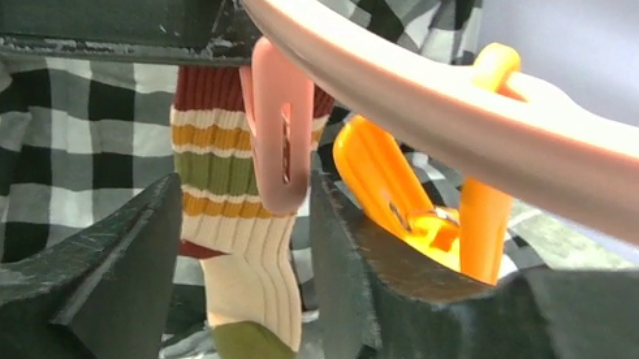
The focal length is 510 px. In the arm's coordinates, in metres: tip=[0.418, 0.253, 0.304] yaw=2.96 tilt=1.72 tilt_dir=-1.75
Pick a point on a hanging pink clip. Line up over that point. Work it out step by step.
Hanging pink clip: pixel (284, 141)
Going straight down, the gripper lands at: (242, 187)
Gap right in the image ≈ 0.013 m
Gap up in the image ≈ -0.003 m
Image right, in the arm's axes = (cos(yaw), sin(yaw)) = (cos(2.96), sin(2.96)) = (-0.984, 0.181)
Image up, in the arm's axes = (-sin(yaw), cos(yaw)) = (-0.181, -0.984)
Move = gap right × image right + gap up × image up = 0.013 × (-0.984, 0.181) + (-0.003) × (-0.181, -0.984) = (-0.012, 0.005) m
Goal = tip + move = (0.418, 0.253) + (-0.012, 0.005) = (0.406, 0.258) m
Length of the move = √((-0.012)² + 0.005²) = 0.013 m
Already lined up (within 0.02 m)? 0.013 < 0.02, so yes
